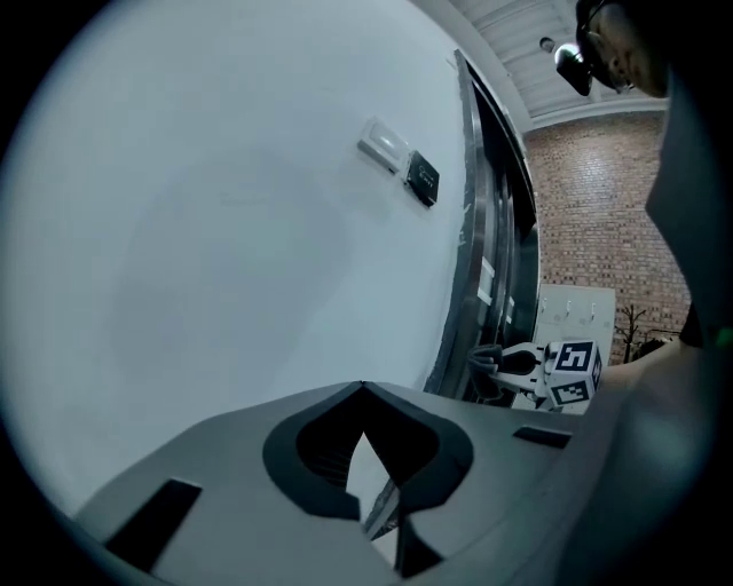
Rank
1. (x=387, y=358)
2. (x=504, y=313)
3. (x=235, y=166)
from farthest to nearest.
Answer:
(x=504, y=313)
(x=387, y=358)
(x=235, y=166)

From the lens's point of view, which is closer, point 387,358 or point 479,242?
point 387,358

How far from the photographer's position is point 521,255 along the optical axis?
5.498 feet

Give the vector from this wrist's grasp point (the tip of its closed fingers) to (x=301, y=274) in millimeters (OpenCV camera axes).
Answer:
(-84, -69, 81)

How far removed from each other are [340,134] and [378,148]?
6.4 centimetres

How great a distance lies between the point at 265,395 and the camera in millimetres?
164

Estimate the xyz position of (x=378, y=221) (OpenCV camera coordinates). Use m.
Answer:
(0.016, -0.099, 0.250)

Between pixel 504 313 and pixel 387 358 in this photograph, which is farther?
pixel 504 313

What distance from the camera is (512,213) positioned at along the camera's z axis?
1.228 metres

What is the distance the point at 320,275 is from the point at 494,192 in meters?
1.643

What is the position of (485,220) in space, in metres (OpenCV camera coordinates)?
(0.319, -0.183, 0.400)

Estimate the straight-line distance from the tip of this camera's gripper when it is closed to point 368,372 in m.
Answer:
0.154

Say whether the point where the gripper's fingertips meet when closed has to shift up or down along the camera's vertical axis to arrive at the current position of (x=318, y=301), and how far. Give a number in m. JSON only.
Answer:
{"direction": "up", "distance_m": 0.036}

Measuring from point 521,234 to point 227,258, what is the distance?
2747 millimetres

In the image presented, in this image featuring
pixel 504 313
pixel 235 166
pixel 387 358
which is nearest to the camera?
pixel 235 166

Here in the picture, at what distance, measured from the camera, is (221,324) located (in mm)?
144

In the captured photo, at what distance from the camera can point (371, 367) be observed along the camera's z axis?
0.813 feet

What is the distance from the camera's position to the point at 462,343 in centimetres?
33.8

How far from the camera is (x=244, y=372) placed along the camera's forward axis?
15.4 cm

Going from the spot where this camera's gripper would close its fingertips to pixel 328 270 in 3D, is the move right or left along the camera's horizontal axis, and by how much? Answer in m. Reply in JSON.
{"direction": "left", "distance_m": 0.057}

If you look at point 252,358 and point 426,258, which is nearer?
point 252,358

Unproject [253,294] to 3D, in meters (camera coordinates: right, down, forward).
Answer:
(-0.120, 0.008, 0.163)

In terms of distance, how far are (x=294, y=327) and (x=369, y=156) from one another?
0.273 m

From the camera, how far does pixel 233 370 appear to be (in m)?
0.147

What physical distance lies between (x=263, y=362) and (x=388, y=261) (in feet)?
0.706

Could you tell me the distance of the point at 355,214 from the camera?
0.228m

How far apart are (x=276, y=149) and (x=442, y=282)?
362mm
